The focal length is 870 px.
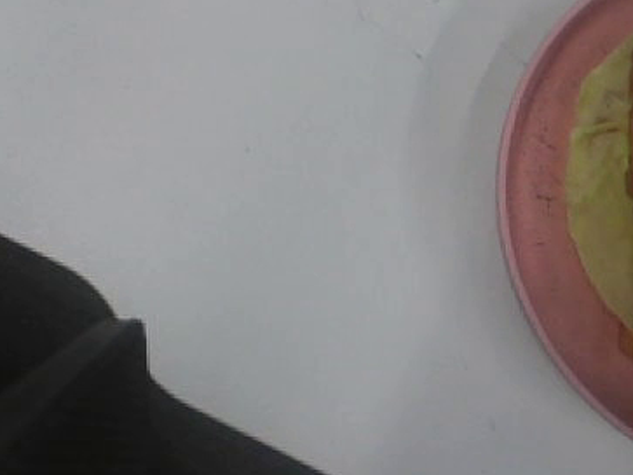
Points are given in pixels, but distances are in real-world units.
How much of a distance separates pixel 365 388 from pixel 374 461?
0.087ft

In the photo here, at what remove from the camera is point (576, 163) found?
333 millimetres

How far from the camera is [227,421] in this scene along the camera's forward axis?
1.103 ft

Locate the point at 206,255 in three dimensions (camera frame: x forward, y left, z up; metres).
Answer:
(0.342, 0.041, -0.007)

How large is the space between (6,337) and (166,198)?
75mm

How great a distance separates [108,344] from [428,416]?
9.54 inches

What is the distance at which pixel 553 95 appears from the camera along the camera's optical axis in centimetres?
33.8

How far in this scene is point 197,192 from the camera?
344 mm

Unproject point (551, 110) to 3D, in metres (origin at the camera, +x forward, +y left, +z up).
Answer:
(0.339, -0.094, 0.050)

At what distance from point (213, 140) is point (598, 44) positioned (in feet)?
0.52

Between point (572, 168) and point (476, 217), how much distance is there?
0.04m

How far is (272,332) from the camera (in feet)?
1.11

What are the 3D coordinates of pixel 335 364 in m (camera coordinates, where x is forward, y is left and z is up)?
(0.338, -0.008, -0.048)

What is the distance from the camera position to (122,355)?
11.2cm

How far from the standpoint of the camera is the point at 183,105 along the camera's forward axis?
0.35 metres

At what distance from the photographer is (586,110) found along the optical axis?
1.090 ft

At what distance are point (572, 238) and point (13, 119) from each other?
0.22m

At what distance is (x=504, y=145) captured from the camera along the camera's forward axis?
0.32 metres
